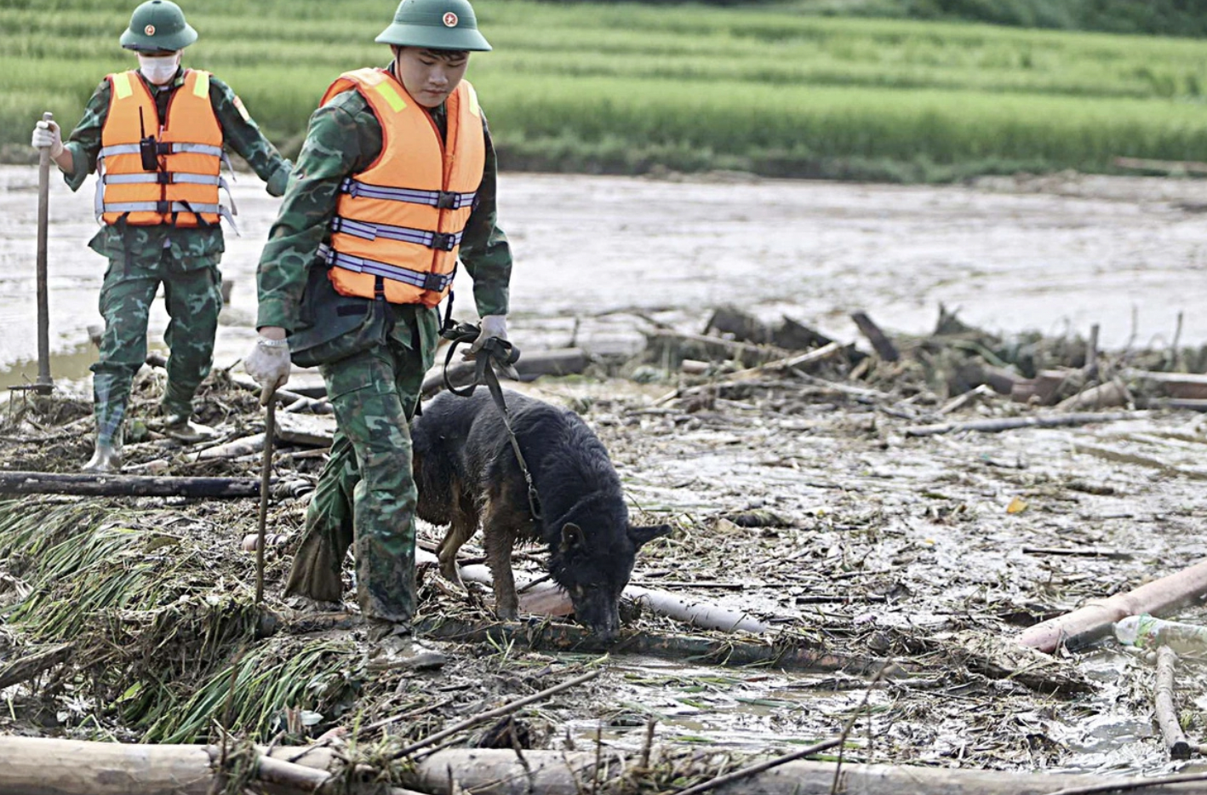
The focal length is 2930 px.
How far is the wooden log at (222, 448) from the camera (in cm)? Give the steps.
Opposite edges: (188, 460), (264, 441)
Real size ≈ 40.3 cm
Apparent size = √((264 - 188)² + (460 - 441)²) = 78 px
Depth = focal length · real size / apparent size = 2930 · 40.3 / 78 = 1513.8 cm
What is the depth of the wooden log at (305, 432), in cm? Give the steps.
Opposite edges: (275, 428), (334, 432)
Real size ≈ 30.8 cm
Apparent size = √((334 - 275)² + (432 - 428)²) = 59 px
Depth = focal length · real size / apparent size = 2930 · 30.8 / 59 = 1529.6 cm
